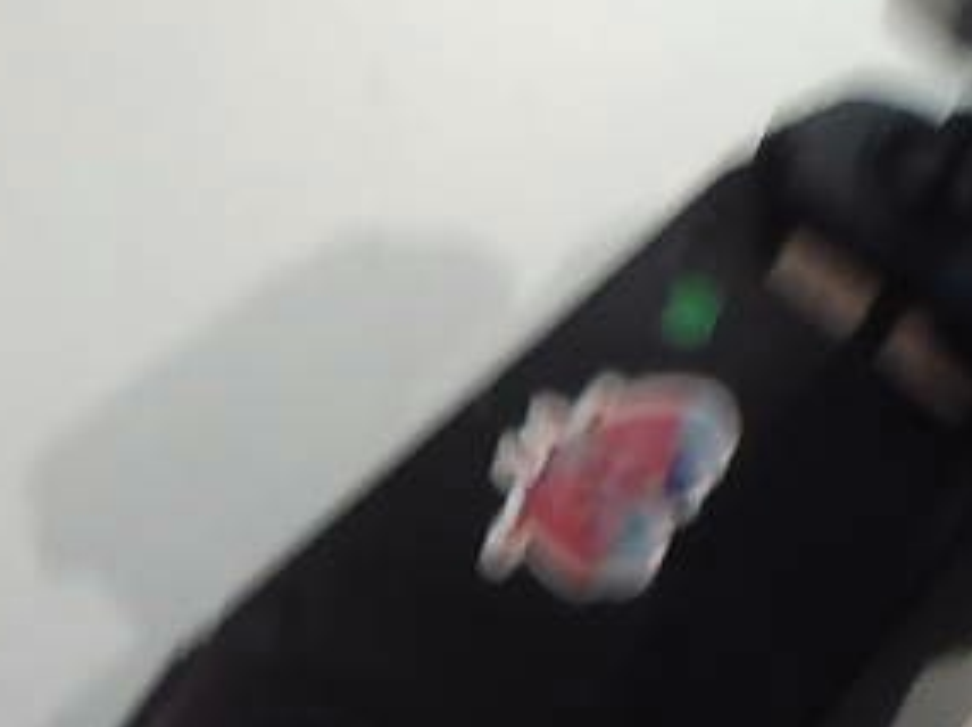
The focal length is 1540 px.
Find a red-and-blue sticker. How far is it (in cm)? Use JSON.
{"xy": [615, 465], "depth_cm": 26.6}
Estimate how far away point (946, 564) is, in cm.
27.4
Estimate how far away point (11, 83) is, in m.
0.30
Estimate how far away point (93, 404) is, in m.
0.28
